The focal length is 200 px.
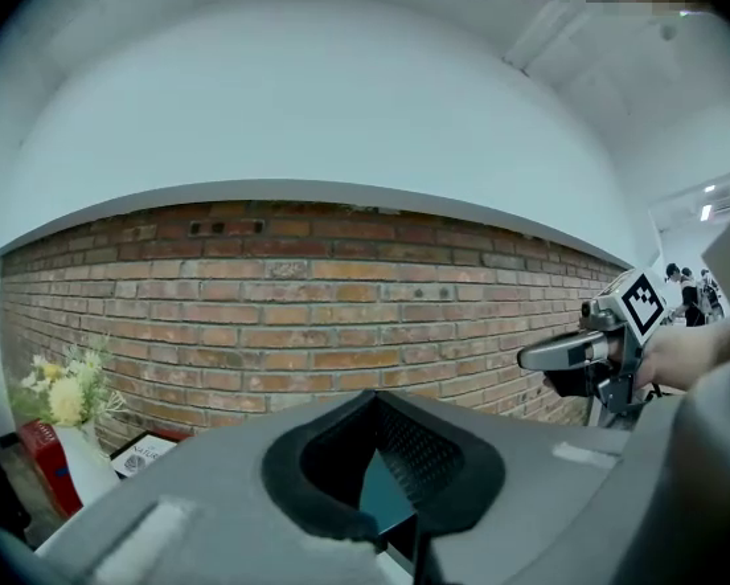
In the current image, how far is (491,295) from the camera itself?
0.61 m

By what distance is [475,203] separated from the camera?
46.4 cm

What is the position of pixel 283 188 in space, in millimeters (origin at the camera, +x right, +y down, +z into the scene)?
(-188, -240, 414)

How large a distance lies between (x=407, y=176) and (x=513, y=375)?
29.90 inches

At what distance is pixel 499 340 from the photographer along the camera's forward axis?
0.60 meters

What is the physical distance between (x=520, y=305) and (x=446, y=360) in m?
0.39

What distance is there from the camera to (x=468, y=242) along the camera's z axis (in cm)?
61.3

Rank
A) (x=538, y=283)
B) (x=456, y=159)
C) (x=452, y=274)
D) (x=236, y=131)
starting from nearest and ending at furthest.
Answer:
1. (x=236, y=131)
2. (x=456, y=159)
3. (x=452, y=274)
4. (x=538, y=283)

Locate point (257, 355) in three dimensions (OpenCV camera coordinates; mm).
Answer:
(-277, 160, 464)

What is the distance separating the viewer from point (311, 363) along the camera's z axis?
0.49m

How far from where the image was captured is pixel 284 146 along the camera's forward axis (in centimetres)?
38.2

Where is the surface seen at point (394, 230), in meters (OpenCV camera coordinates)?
(0.086, -0.180, 0.566)

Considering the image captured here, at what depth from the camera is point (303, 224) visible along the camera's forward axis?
1.702 feet

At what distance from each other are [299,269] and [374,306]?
223 mm

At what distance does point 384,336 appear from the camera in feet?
1.74

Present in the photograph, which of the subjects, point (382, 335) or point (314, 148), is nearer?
point (314, 148)

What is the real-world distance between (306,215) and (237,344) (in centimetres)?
39.2

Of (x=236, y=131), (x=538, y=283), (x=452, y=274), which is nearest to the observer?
(x=236, y=131)

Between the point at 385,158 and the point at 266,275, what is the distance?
0.42 metres

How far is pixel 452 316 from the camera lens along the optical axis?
1.891 feet

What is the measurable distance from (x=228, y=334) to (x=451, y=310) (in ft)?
2.08

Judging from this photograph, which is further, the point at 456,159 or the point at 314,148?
the point at 456,159

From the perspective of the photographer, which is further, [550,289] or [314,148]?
[550,289]
